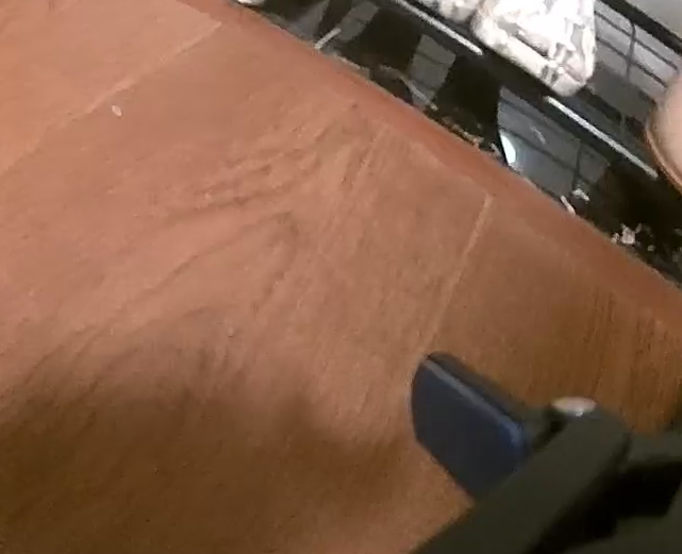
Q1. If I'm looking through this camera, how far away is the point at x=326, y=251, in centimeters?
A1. 36.1cm.

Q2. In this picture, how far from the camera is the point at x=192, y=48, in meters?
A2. 0.423m.

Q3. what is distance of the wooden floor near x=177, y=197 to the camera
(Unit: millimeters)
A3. 341mm.

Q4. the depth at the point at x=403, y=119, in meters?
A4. 0.465m.

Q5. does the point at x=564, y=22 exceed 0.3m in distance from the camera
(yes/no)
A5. Yes.

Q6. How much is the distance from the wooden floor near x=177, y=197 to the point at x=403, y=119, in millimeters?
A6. 176mm.

